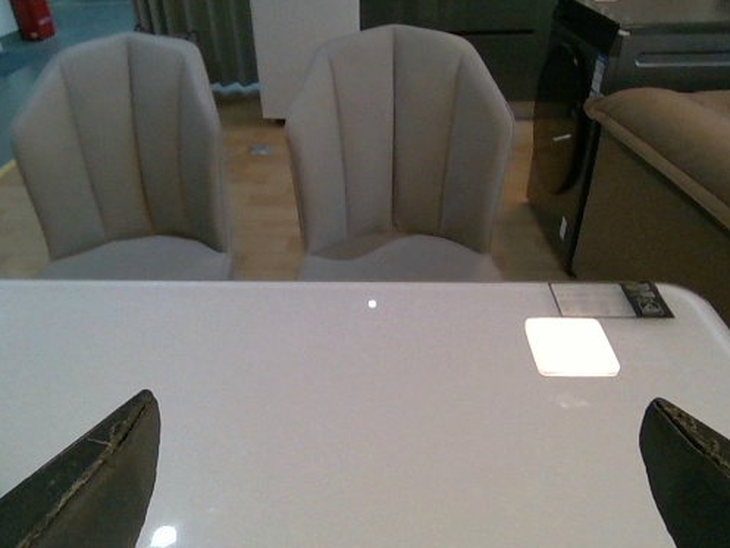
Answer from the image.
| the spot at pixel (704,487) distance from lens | 8.5 cm |
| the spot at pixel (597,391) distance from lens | 61.4 cm |
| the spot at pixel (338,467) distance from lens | 52.4 cm |
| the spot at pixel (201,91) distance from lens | 119.1 cm |
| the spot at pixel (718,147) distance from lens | 123.5 cm |
